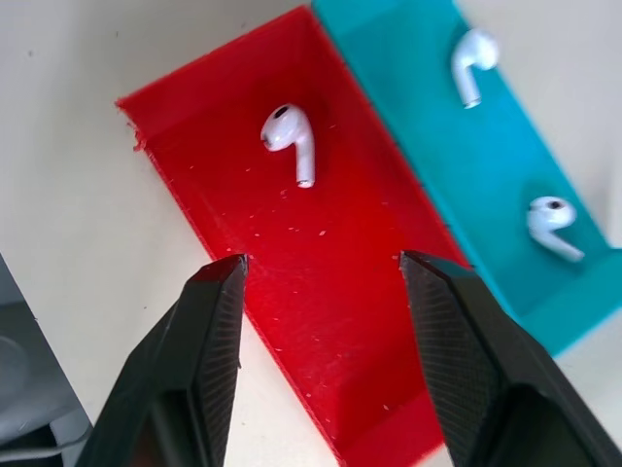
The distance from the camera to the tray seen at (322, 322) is 16.6 cm.
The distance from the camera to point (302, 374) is 16.2 cm.
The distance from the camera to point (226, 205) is 16.5 cm.
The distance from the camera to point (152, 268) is 16.7 cm.
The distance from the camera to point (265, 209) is 16.8 cm.
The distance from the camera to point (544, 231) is 17.5 cm.
